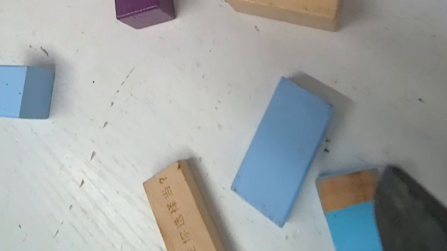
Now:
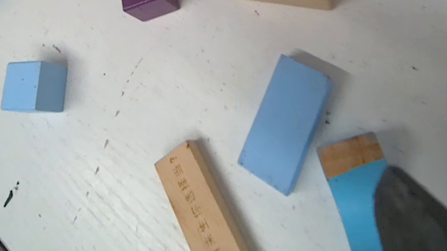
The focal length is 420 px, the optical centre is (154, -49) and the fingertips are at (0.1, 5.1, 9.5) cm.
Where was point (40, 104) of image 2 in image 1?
[24, 111]
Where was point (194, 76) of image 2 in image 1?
[188, 91]
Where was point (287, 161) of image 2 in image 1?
[283, 189]
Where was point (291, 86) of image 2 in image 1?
[291, 110]
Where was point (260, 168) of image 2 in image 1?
[254, 194]
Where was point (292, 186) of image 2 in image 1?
[287, 216]
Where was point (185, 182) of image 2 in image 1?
[174, 205]
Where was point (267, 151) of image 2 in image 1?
[262, 177]
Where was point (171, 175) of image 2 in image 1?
[160, 196]
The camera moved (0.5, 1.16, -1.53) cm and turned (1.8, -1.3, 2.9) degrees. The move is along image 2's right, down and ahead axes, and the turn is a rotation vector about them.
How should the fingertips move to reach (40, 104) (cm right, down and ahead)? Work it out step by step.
Match in image 1: (24, 111)
Lens distortion: small
Corrected for the turn = (24, 111) rotated by (-1.8, 1.3, -2.9) degrees = (41, 131)
Disparity in y = 131 - 104 = 27 px
Pixels from centre = 131 - (-49) = 180 px
Depth = (focal length * move down - pixels from centre * move ahead) / disparity = (420 * 1.16 - 180 * (-1.53)) / 27 = (487.2 - (-275.4)) / 27 = 762.6 / 27 = 28.2 cm
Right of the camera: about -7.7 cm
Down from the camera: about 9.6 cm
Offset = (right, down, depth) - fingertips = (-7.7, 9.6, 28.2) - (0.1, 5.1, 9.5) = (-7.8, 4.5, 18.7) cm
Would the fingertips close on that exact spot? no
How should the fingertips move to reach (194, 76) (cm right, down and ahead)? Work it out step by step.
Match in image 1: (188, 91)
Lens distortion: small
Corrected for the turn = (188, 91) rotated by (-1.8, 1.3, -2.9) degrees = (206, 104)
Disparity in y = 104 - 76 = 28 px
Pixels from centre = 104 - (-49) = 153 px
Depth = (focal length * move down - pixels from centre * move ahead) / disparity = (420 * 1.16 - 153 * (-1.53)) / 28 = (487.2 - (-234.09)) / 28 = 721.29 / 28 = 25.8 cm
Right of the camera: about 2.5 cm
Down from the camera: about 7.1 cm
Offset = (right, down, depth) - fingertips = (2.5, 7.1, 25.8) - (0.1, 5.1, 9.5) = (2.4, 2.0, 16.3) cm
Would the fingertips close on that exact spot? no
